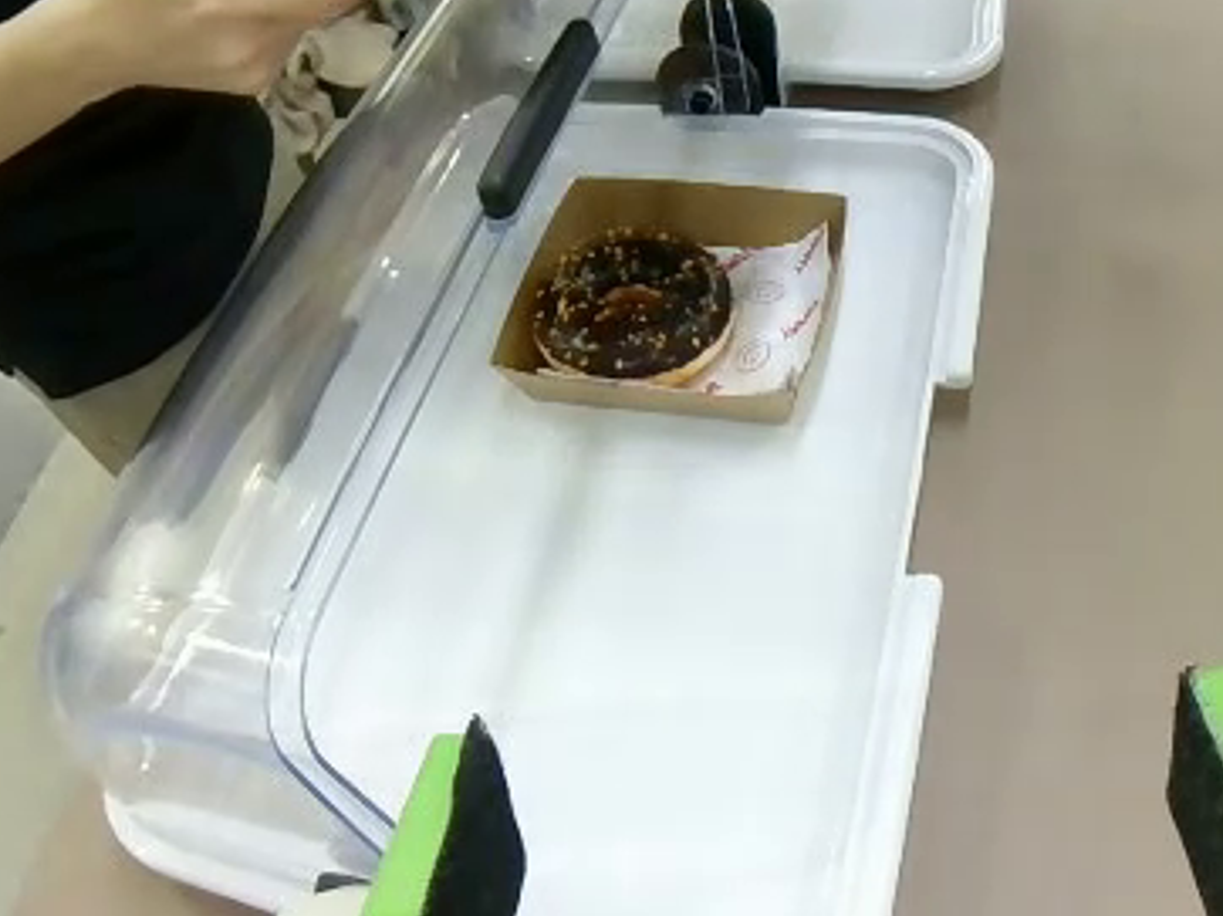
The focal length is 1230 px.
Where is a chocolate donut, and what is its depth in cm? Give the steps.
Position in the image: (636, 305)
Opposite edges: (537, 295), (729, 314)
Span in pixels = √((729 − 537)² + (314 − 295)²) = 193 px
Actual span ≈ 9.2 cm
Depth = focal length × actual span / span in pixels = 1230 × 9.2 / 193 = 58.6 cm
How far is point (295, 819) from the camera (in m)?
0.422
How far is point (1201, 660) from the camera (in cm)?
44.6
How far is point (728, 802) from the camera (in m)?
0.425
